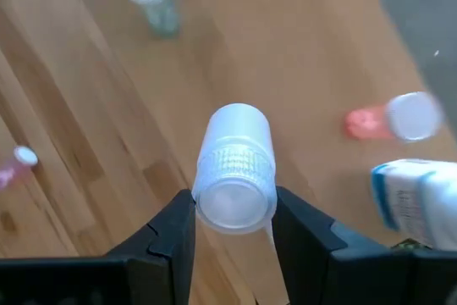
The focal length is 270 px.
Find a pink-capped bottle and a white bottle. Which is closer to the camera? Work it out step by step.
Pink-capped bottle: at (24, 160), depth ≈ 34.8 cm
White bottle: at (423, 187), depth ≈ 15.7 cm
Compare the depths: 15.7 < 34.8
Closer: white bottle
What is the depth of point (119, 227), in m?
0.370
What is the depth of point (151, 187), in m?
0.367
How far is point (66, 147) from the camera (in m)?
0.367
